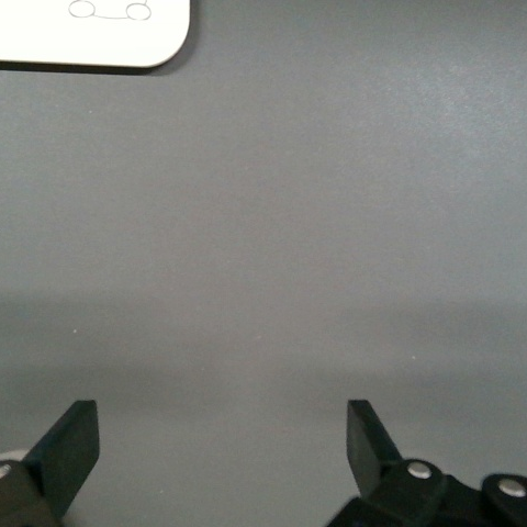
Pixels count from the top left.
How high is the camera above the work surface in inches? 13.3
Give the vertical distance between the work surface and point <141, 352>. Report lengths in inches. 0.0
